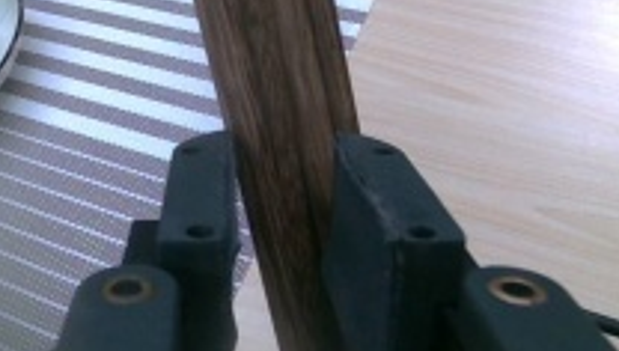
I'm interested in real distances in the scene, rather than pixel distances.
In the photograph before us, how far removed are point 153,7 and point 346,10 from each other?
0.389ft

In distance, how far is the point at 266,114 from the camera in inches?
4.13

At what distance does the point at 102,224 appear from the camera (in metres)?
0.301

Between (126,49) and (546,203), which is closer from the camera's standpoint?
(546,203)

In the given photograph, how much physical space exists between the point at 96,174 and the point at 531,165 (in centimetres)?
21.0

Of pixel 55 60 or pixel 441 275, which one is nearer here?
pixel 441 275

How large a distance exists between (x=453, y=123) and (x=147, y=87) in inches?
6.44

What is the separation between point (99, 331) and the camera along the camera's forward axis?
0.064m

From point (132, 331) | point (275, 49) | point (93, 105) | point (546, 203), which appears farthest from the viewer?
point (93, 105)

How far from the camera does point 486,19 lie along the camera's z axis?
375 mm

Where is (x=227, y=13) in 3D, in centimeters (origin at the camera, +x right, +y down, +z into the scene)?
(-1.3, -2.5, 9.7)

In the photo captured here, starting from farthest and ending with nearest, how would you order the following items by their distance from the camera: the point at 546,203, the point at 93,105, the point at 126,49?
the point at 126,49
the point at 93,105
the point at 546,203

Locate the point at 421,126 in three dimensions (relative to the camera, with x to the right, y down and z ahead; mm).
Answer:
(54, -25, 331)

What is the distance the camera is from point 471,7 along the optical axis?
0.381 metres

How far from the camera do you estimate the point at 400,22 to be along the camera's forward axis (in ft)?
1.230

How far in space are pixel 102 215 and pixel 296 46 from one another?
9.00 inches

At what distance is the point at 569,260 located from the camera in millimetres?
289

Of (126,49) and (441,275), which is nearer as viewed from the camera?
(441,275)

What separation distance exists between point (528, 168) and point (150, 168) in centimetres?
18.1

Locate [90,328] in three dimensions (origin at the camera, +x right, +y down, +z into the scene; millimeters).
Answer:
(-22, 16, 64)

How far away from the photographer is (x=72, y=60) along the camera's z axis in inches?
14.35

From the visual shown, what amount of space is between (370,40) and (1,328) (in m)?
0.241

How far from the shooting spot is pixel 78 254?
292 millimetres
